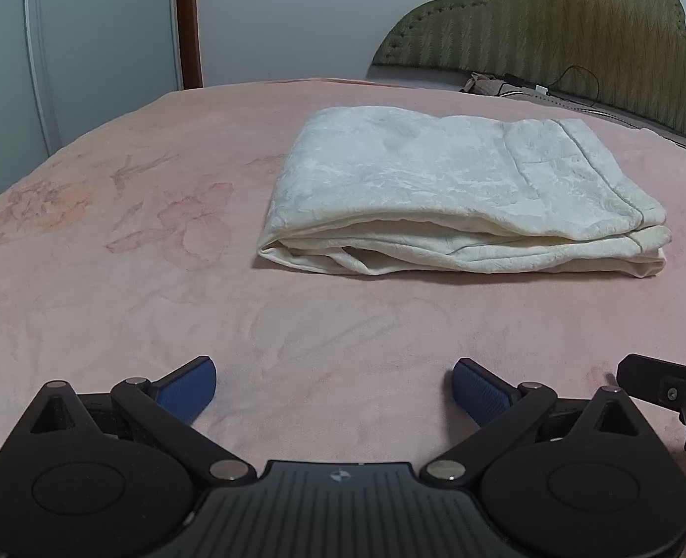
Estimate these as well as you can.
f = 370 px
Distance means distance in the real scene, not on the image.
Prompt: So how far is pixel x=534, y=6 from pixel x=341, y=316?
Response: Approx. 1546mm

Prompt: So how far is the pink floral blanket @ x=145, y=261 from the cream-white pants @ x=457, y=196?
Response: Approx. 189mm

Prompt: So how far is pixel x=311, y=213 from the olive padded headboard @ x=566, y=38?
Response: Approx. 1573mm

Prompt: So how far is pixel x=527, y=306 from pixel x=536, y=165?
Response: Approx. 159mm

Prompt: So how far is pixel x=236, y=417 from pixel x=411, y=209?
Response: Approx. 129mm

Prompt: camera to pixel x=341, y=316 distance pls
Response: Approx. 185mm

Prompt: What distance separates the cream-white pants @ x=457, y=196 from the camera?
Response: Approx. 195mm

